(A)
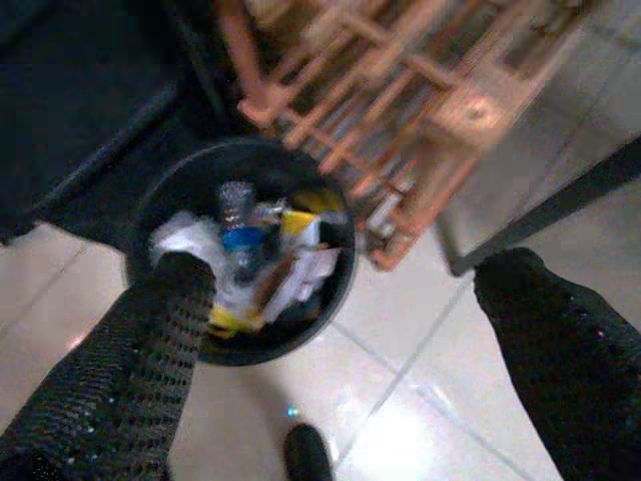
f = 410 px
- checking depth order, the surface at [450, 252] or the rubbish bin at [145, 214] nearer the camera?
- The rubbish bin at [145, 214].
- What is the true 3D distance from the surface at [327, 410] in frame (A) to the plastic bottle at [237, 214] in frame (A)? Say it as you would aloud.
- Thirty-two centimetres.
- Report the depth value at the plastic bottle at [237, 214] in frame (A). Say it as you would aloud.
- Fifty-four centimetres.
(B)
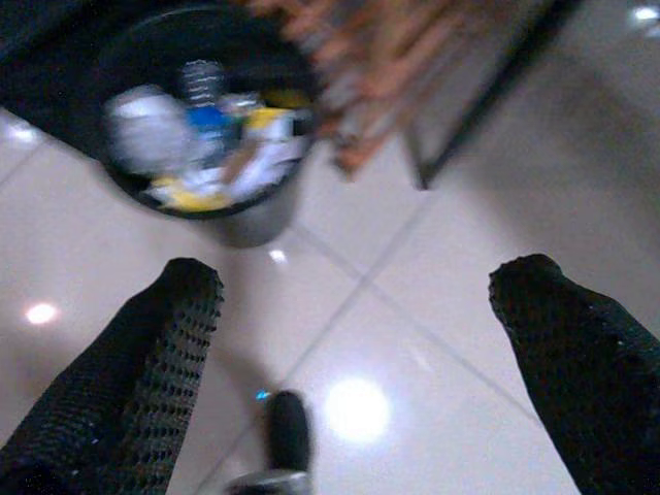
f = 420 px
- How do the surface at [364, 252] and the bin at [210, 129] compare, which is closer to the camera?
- The bin at [210, 129].
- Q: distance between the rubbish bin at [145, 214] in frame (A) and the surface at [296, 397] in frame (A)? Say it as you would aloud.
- Thirty-five centimetres.
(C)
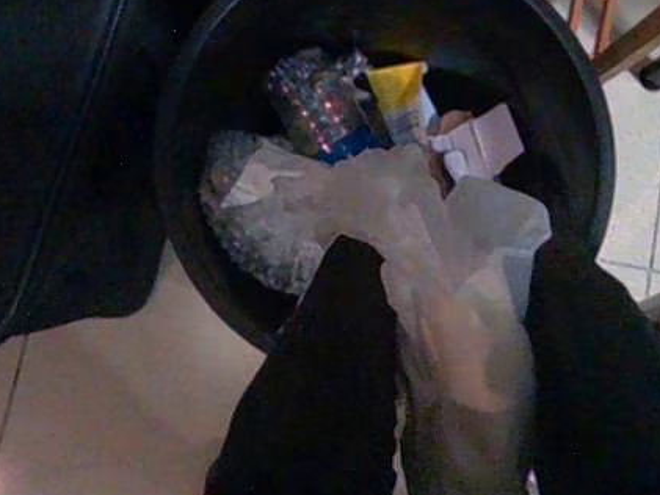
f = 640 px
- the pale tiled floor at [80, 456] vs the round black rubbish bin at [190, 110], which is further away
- The pale tiled floor.
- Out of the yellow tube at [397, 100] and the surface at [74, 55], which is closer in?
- The surface at [74, 55].
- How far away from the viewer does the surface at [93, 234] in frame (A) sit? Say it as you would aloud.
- Fifty-seven centimetres.
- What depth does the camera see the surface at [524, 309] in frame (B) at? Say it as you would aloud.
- Nine centimetres.
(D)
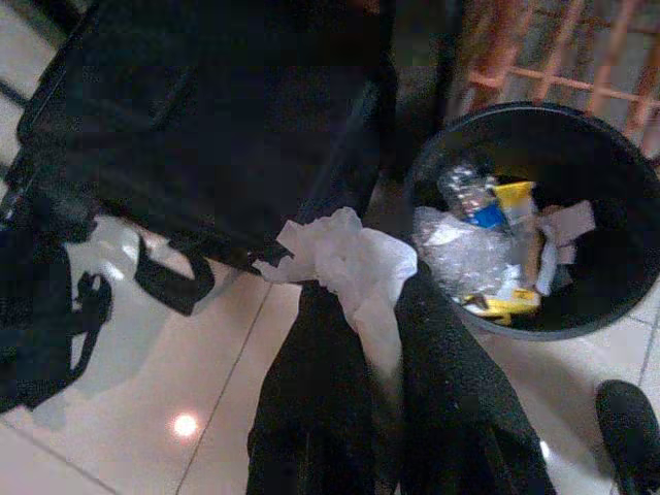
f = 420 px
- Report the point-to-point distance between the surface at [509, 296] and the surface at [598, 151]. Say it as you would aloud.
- Nineteen centimetres.
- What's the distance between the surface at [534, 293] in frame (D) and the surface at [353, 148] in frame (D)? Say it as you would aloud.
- Twenty-eight centimetres.
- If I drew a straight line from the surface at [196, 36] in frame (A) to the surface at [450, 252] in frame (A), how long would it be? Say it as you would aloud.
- Forty-eight centimetres.
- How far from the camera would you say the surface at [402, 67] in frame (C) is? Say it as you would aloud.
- Fifty-one centimetres.
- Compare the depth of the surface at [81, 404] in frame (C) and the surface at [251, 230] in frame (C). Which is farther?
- The surface at [81, 404] in frame (C).
